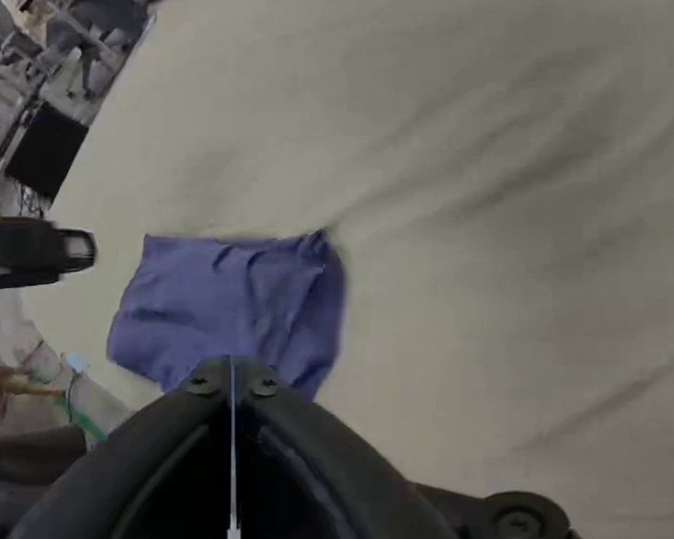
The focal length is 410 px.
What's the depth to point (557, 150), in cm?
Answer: Depth: 30.9cm.
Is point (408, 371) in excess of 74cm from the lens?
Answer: No.
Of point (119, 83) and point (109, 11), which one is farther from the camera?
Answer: Point (109, 11), I'd say.
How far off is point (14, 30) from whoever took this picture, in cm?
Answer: Somewhere near 154.6cm.
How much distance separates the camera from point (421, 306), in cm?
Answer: I'd estimate 32.9cm.
